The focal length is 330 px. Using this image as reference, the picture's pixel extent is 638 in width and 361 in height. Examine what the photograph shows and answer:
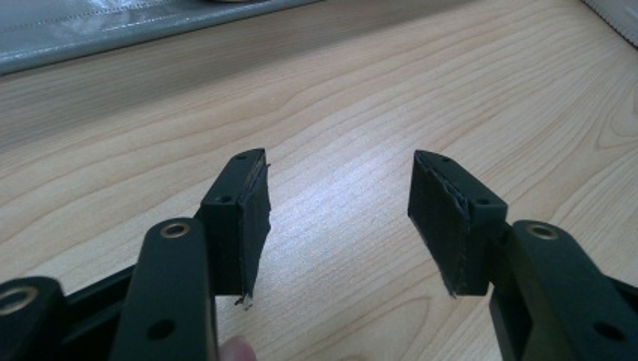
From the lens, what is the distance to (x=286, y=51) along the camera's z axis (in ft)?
0.681

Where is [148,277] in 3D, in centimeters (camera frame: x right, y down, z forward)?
(-3.2, 1.8, 6.1)

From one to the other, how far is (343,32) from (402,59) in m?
0.046

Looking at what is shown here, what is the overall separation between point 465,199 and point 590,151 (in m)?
0.208

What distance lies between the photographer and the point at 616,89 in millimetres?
269

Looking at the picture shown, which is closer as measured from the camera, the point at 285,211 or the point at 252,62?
the point at 285,211

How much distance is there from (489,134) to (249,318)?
17.9 cm

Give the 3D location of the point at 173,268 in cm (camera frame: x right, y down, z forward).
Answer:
(-2.8, 1.7, 6.3)

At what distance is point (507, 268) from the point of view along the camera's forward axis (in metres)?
0.071

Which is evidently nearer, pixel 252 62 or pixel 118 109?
pixel 118 109

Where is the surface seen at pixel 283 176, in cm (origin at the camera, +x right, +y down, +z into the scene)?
(-1.7, -0.2, 16.1)

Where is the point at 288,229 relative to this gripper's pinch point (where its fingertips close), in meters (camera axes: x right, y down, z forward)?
(-0.024, 0.020, 0.036)

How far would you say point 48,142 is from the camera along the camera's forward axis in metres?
0.145

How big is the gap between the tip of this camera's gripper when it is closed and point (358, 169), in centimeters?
6.3

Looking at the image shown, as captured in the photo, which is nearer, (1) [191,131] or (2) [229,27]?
(1) [191,131]

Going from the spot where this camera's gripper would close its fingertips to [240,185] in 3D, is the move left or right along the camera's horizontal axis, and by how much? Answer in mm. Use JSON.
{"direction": "left", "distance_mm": 31}

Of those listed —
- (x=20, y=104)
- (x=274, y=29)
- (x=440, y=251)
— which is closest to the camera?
(x=440, y=251)

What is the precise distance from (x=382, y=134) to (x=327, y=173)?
1.79 inches

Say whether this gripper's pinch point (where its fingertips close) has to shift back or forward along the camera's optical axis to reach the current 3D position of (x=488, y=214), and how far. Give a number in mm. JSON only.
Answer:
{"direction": "back", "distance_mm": 36}

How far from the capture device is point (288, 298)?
0.133 m

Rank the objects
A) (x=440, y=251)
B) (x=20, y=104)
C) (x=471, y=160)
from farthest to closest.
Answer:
(x=471, y=160) → (x=20, y=104) → (x=440, y=251)

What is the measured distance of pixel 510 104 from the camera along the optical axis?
22.9 centimetres

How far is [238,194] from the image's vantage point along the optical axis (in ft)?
0.269

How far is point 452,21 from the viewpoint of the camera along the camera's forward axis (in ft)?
0.882

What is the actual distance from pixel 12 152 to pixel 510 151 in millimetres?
260

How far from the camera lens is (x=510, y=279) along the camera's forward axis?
7.0 centimetres

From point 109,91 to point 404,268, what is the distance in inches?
6.71
